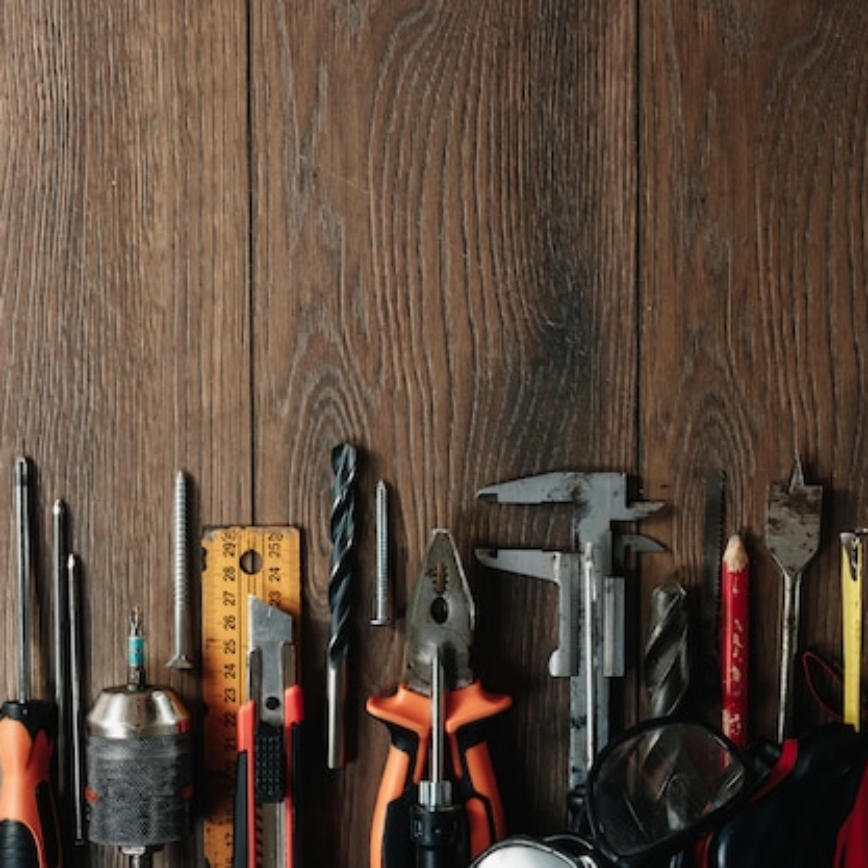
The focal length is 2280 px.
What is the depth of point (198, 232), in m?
0.958
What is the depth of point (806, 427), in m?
0.959
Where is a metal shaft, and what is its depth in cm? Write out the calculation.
Pixel: (61, 646)
Edges: (59, 500), (63, 789)
Size in the image = sqrt((63 - 59)**2 + (789 - 500)**2) = 289 px
Real size ~ 12.1 cm
Distance from the camera = focal length * real size / size in the image = 2280 * 12.1 / 289 = 95.5 cm
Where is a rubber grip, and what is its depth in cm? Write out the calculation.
Pixel: (477, 762)
Edges: (471, 683), (483, 850)
Size in the image = sqrt((483 - 471)**2 + (850 - 683)**2) = 167 px
Real size ~ 6.8 cm
Distance from the camera = focal length * real size / size in the image = 2280 * 6.8 / 167 = 92.8 cm
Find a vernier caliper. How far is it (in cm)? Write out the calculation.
Pixel: (581, 594)
Edges: (573, 473), (573, 810)
Size in the image = 810 - 473 = 337 px
Real size ~ 14.1 cm
Distance from the camera = focal length * real size / size in the image = 2280 * 14.1 / 337 = 95.4 cm
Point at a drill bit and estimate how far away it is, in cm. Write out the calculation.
Pixel: (338, 598)
Edges: (334, 764), (342, 444)
Size in the image = sqrt((342 - 334)**2 + (764 - 444)**2) = 320 px
Real size ~ 13.4 cm
Distance from the camera = focal length * real size / size in the image = 2280 * 13.4 / 320 = 95.5 cm
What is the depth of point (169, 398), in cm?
96.0
